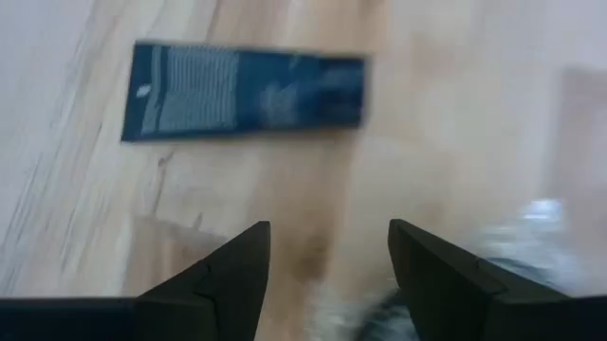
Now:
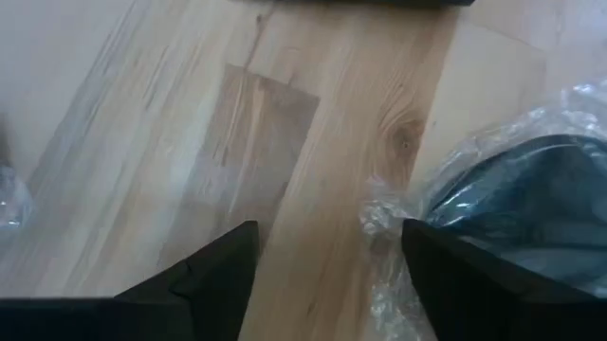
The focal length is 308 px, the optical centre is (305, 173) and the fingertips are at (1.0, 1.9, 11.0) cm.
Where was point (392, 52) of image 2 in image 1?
[295, 177]
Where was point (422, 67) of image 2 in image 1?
[327, 190]
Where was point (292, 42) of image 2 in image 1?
[195, 182]
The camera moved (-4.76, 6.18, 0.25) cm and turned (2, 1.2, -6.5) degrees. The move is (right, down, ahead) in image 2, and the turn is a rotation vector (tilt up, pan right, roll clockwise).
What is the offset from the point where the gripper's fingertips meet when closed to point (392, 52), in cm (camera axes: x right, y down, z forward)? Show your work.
Match in image 1: (295, 177)
Lens distortion: small
Without the rotation = (295, 177) rotated by (-2, -1.2, 6.5) degrees = (288, 186)
Disparity in y = 186 − 52 = 134 px
Pixels from centre = 186 − 173 = 13 px
Depth = (focal length × move down − pixels from centre × move ahead) / disparity = (308 × 6.18 − 13 × 0.25) / 134 = (1903.44 − 3.25) / 134 = 1900.19 / 134 = 14.2 cm
Right of the camera = (x − centre x) × depth / focal length = (392 − 305) × 14.2 / 308 = 4.0 cm
Down from the camera = (y − centre y) × depth / focal length = (52 − 173) × 14.2 / 308 = -5.6 cm
From the fingertips = (right, down, depth) − fingertips = (4.0, -5.6, 14.2) − (1.0, 1.9, 11.0) = (3.0, -7.5, 3.2) cm
Between the fingers? no
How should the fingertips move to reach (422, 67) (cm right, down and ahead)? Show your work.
Match in image 1: (327, 190)
Lens distortion: small
Without the rotation = (327, 190) rotated by (-2, -1.2, 6.5) degrees = (318, 203)
Disparity in y = 203 − 67 = 136 px
Pixels from centre = 203 − 173 = 30 px
Depth = (focal length × move down − pixels from centre × move ahead) / disparity = (308 × 6.18 − 30 × 0.25) / 136 = (1903.44 − 7.5) / 136 = 1895.94 / 136 = 13.9 cm
Right of the camera = (x − centre x) × depth / focal length = (422 − 305) × 13.9 / 308 = 5.3 cm
Down from the camera = (y − centre y) × depth / focal length = (67 − 173) × 13.9 / 308 = -4.8 cm
From the fingertips = (right, down, depth) − fingertips = (5.3, -4.8, 13.9) − (1.0, 1.9, 11.0) = (4.3, -6.7, 2.9) cm
Between the fingers? no
